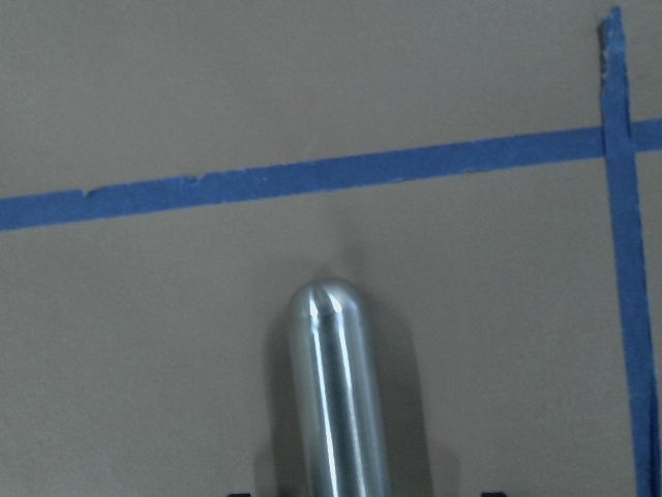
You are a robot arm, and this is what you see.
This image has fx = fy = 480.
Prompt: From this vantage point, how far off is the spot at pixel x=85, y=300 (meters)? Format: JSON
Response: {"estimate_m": 0.15}

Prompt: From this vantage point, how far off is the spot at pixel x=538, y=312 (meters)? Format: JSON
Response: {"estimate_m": 0.16}

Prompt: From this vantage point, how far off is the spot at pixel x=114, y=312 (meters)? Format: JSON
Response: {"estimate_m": 0.15}

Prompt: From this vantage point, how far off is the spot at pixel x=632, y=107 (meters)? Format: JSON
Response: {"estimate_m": 0.15}

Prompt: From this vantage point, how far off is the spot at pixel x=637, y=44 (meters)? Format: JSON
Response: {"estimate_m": 0.15}

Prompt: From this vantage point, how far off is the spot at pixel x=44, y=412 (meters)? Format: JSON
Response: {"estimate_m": 0.15}

